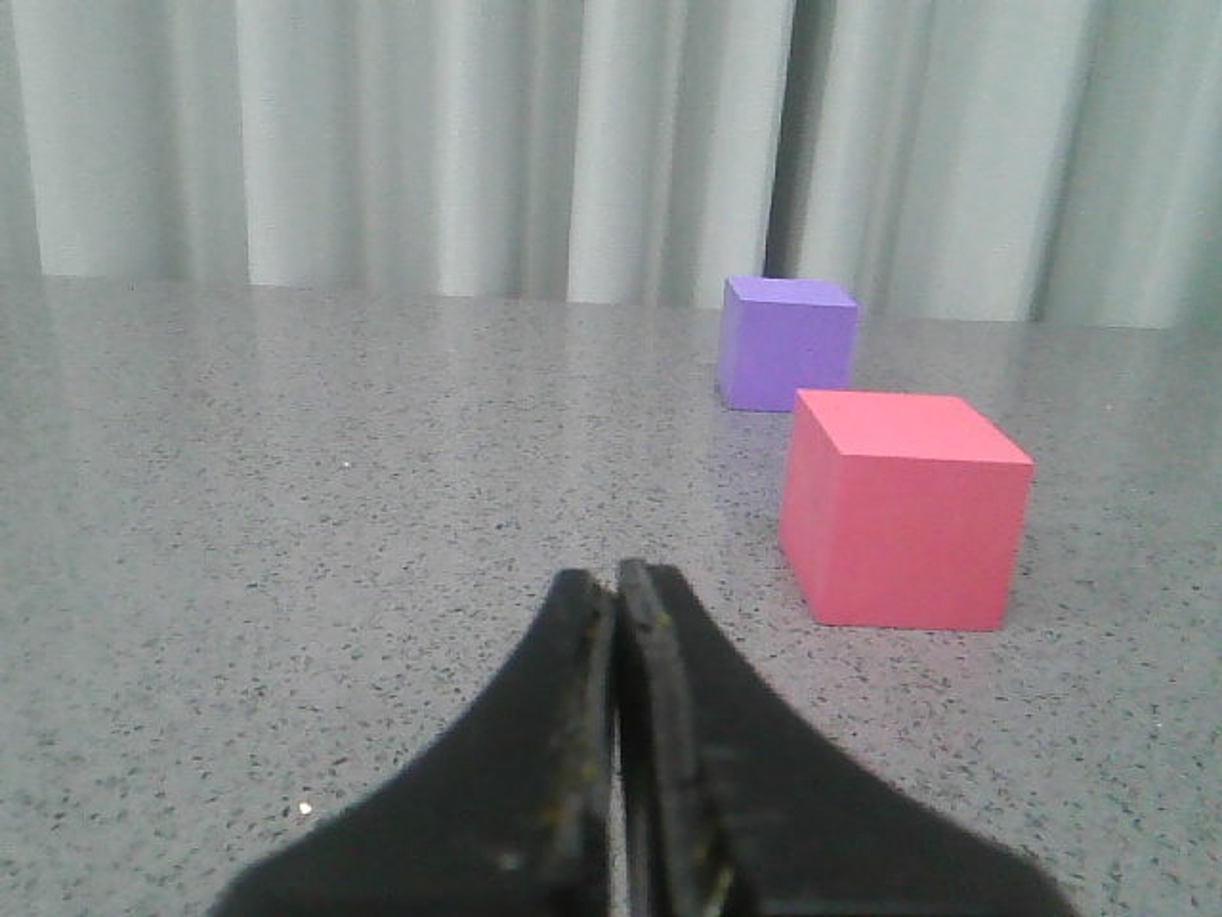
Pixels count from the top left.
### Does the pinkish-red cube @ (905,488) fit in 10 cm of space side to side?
Yes

